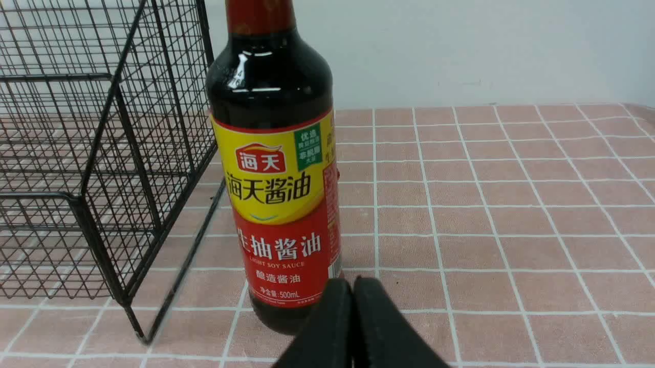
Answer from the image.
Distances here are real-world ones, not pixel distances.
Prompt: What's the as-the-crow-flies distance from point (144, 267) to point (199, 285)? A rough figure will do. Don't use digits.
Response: Forty-six millimetres

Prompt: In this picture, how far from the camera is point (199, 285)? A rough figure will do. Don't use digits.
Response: Three hundred thirty-two millimetres

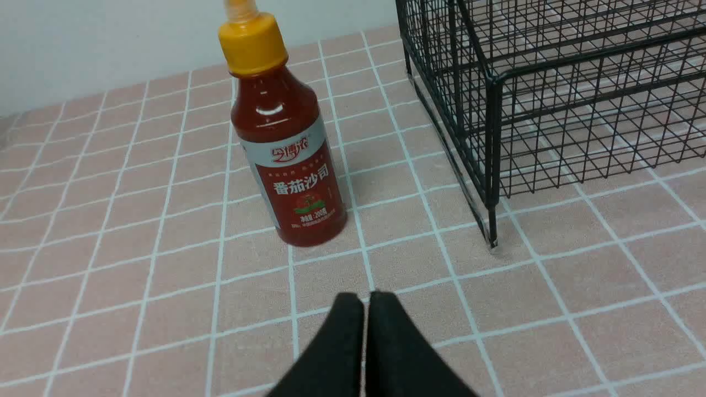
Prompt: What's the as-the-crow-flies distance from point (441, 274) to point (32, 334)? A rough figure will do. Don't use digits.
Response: Two hundred sixty millimetres

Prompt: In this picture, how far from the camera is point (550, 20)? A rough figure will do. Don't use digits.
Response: Four hundred ninety-eight millimetres

